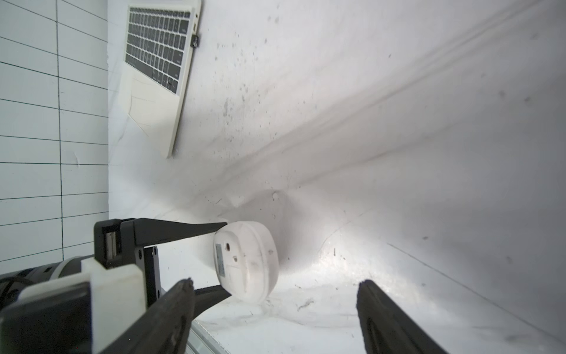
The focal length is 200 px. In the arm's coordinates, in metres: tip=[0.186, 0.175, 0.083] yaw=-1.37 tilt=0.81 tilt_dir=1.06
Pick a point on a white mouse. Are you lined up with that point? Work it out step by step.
White mouse: pixel (244, 261)
Spot straight below the gripper: (336, 250)
Offset right in the image ≈ -0.048 m
Offset up in the image ≈ -0.005 m
Image right, in the arm's axes = (cos(yaw), sin(yaw)) = (cos(-1.37), sin(-1.37)) = (0.199, -0.980)
Image up, in the arm's axes = (-sin(yaw), cos(yaw)) = (0.980, 0.199)
Move = offset right × image right + offset up × image up = -0.048 × (0.199, -0.980) + (-0.005) × (0.980, 0.199) = (-0.014, 0.046) m
New position = tip + move = (0.186, 0.175) + (-0.014, 0.046) = (0.172, 0.221) m
Distance to move = √((-0.014)² + 0.046²) = 0.048 m
Lined up (within 0.02 m)? 0.048 ≥ 0.02, so no
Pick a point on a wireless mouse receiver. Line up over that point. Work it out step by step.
Wireless mouse receiver: pixel (195, 40)
Spot straight below the gripper: (336, 250)
Offset right in the image ≈ -0.190 m
Offset up in the image ≈ 0.226 m
Image right, in the arm's axes = (cos(yaw), sin(yaw)) = (cos(-1.37), sin(-1.37)) = (0.199, -0.980)
Image up, in the arm's axes = (-sin(yaw), cos(yaw)) = (0.980, 0.199)
Move = offset right × image right + offset up × image up = -0.190 × (0.199, -0.980) + 0.226 × (0.980, 0.199) = (0.184, 0.231) m
New position = tip + move = (0.186, 0.175) + (0.184, 0.231) = (0.370, 0.406) m
Distance to move = √(0.184² + 0.231²) = 0.295 m
Lined up before the move (within 0.02 m)? 0.295 ≥ 0.02, so no
